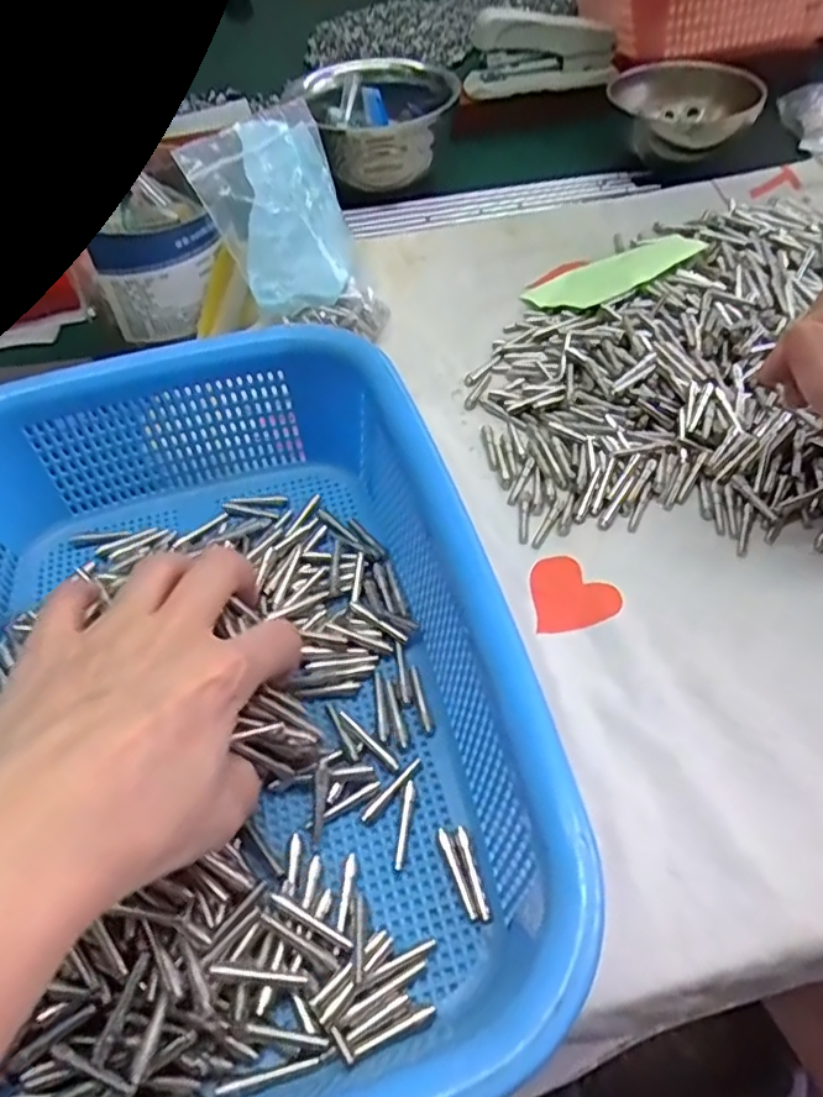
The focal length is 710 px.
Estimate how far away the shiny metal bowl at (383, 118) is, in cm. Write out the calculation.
Endpoints: (283, 97), (460, 97)
True size ≈ 13.1 cm
Size in the image = 460 − 283 = 177 px
Depth = focal length × true size ÷ size in the image = 710 × 13.1 ÷ 177 = 52.5 cm
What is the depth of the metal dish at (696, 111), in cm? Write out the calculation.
Endpoints: (607, 87), (758, 118)
True size ≈ 11.5 cm
Size in the image = √((758 − 607)² + (118 − 87)²) = 154 px
Depth = focal length × true size ÷ size in the image = 710 × 11.5 ÷ 154 = 53.0 cm
